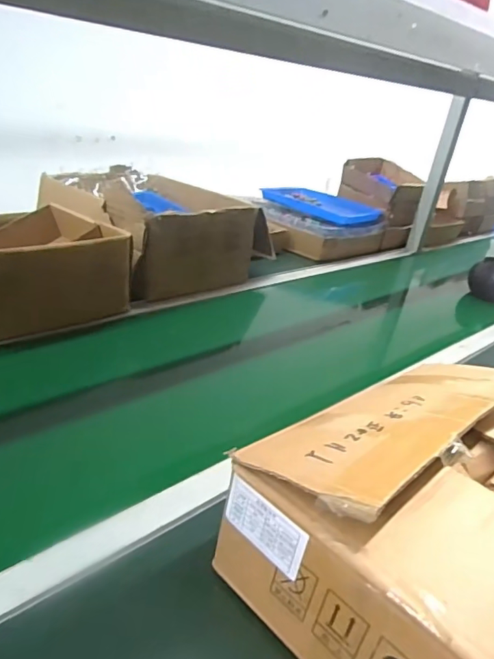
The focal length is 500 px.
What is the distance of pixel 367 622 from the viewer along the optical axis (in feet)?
1.083

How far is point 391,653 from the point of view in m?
0.322

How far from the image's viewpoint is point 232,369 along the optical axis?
1.048 metres

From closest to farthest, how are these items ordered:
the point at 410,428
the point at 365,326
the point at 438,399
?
the point at 410,428 → the point at 438,399 → the point at 365,326

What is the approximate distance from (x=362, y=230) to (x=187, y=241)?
719mm

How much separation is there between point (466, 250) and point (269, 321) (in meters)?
1.144

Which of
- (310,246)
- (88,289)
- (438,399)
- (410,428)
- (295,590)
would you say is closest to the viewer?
(295,590)

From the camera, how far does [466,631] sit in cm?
29.5

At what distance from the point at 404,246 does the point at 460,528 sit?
145.6cm

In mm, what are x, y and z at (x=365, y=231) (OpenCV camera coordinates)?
(350, -290, 1541)

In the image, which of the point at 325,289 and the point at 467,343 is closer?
the point at 467,343

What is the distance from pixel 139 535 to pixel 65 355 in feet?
1.565

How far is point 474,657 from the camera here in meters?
0.285

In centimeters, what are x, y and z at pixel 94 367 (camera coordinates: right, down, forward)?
(-29.0, 7.3, 92.2)

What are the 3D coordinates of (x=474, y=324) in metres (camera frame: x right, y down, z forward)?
(0.600, -0.009, 1.368)

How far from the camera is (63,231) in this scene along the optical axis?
962 mm

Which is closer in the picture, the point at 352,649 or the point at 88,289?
the point at 352,649

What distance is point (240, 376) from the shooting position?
107.6 cm

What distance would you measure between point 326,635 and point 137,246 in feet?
2.360

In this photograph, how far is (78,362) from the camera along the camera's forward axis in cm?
89.5

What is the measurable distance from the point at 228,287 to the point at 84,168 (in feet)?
6.352

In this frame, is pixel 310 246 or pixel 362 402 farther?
pixel 310 246

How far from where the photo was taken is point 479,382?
51.6 centimetres
